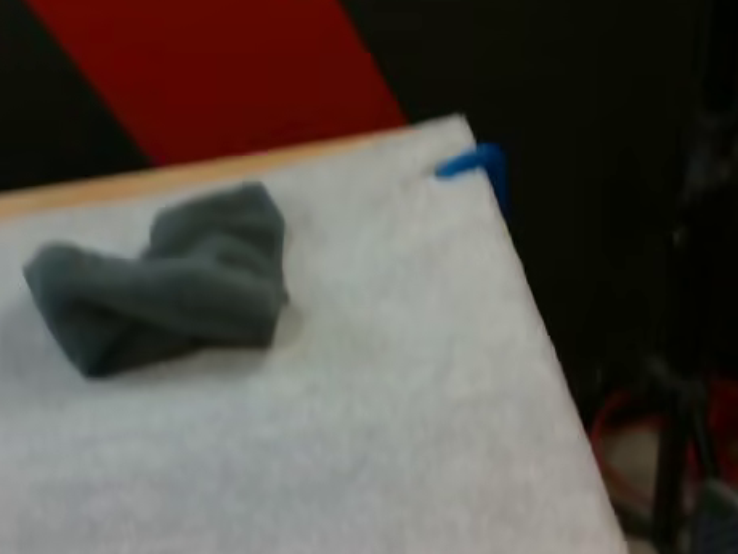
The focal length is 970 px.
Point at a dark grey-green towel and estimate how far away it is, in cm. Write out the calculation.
Position in the image: (206, 286)
Edges: (47, 322), (281, 258)
Size in the image = √((281 - 47)² + (322 - 258)²) = 243 px
Actual size ≈ 16.7 cm
Depth = focal length · actual size / size in the image = 970 · 16.7 / 243 = 66.7 cm
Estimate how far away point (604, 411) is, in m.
1.309
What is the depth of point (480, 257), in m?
0.683
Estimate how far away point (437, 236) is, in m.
0.709
